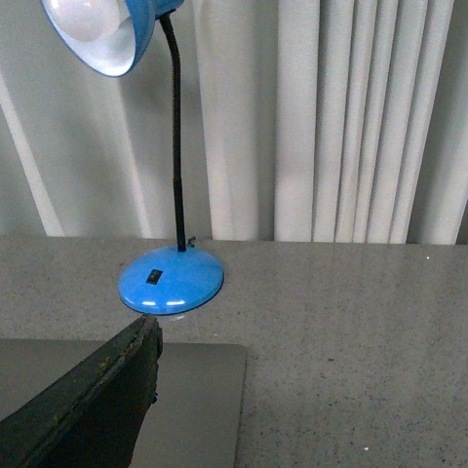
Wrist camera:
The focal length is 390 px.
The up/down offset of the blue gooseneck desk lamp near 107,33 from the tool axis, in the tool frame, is 6 cm up.
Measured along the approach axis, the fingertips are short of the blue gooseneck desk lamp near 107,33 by 32 cm.
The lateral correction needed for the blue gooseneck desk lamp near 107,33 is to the left.
